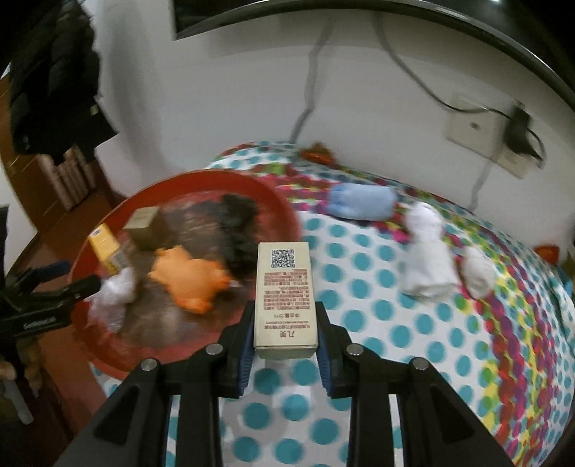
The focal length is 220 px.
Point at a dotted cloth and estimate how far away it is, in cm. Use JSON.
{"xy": [284, 422], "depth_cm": 13.8}
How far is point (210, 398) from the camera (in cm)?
5.4
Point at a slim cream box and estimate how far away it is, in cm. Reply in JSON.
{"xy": [286, 325], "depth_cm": 9.7}
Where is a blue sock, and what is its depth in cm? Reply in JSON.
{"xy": [356, 201], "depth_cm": 28.2}
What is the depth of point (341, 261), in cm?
24.8
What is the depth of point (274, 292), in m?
0.107
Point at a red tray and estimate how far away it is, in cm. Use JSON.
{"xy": [290, 227], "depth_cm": 23.6}
